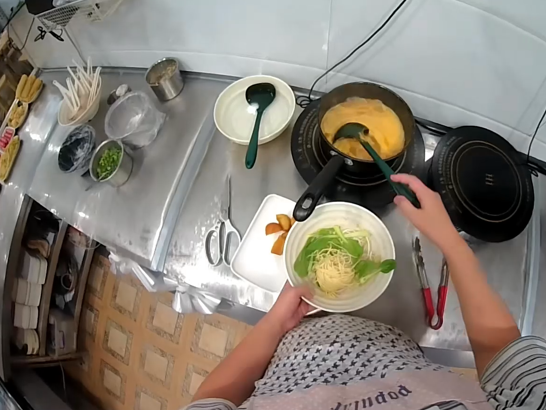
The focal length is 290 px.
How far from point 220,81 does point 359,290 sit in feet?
2.436

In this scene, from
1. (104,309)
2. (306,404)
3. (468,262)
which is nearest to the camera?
(306,404)

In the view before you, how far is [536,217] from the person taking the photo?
23.60 inches

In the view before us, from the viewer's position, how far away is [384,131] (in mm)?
613

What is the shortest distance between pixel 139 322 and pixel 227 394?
134.6 centimetres

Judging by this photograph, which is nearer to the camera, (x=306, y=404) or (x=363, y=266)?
(x=306, y=404)

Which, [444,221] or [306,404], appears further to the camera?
[444,221]

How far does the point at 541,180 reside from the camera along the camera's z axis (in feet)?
2.072

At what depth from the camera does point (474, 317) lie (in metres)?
0.333

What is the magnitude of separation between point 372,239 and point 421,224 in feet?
0.648

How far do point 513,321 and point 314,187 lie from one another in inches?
16.03

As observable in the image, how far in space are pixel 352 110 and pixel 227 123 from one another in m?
0.346

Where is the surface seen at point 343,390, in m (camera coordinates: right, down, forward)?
(0.061, 0.189, 0.244)

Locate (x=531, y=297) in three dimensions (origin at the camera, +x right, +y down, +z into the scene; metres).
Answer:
(0.695, 0.275, 0.533)

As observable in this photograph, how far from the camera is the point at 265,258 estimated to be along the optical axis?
2.148 ft

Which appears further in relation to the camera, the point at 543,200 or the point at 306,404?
the point at 543,200

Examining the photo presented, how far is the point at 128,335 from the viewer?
1439 mm

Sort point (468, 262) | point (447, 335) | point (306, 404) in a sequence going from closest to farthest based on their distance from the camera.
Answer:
point (306, 404) → point (468, 262) → point (447, 335)

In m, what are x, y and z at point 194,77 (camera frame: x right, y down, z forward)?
(-0.284, -0.417, 0.886)

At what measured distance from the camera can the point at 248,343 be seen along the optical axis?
1.489 ft

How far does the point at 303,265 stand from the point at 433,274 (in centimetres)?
30.0

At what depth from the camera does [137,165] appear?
82.9 centimetres

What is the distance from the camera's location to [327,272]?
55.4 cm
